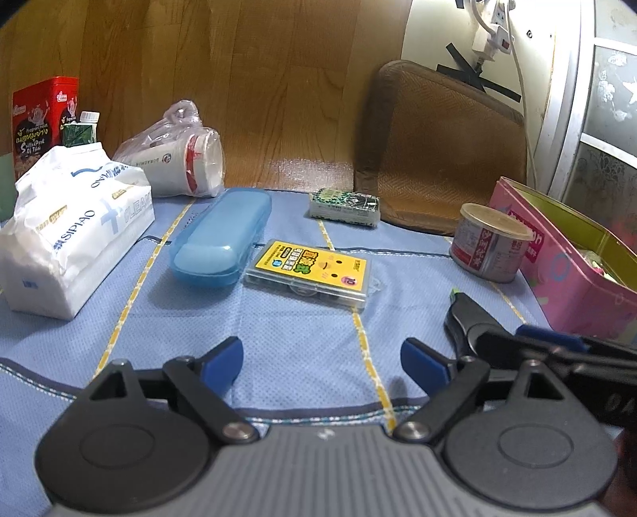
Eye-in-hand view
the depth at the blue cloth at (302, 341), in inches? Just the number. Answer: 6.4
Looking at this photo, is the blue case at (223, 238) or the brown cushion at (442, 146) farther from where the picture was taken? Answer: brown cushion
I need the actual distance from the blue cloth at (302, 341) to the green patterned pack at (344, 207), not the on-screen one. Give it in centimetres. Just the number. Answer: 18.1
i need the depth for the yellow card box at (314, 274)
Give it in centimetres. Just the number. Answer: 20.2
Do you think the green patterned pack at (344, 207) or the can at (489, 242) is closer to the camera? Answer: can
